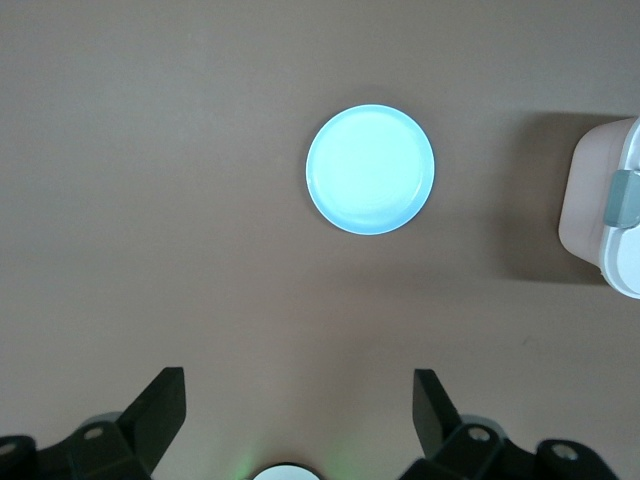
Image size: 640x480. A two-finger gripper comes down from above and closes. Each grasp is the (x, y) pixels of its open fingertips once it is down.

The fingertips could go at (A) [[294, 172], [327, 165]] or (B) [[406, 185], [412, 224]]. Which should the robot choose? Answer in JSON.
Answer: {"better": "A", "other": "slips"}

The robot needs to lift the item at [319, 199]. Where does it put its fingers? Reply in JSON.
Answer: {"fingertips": [[396, 190], [422, 219]]}

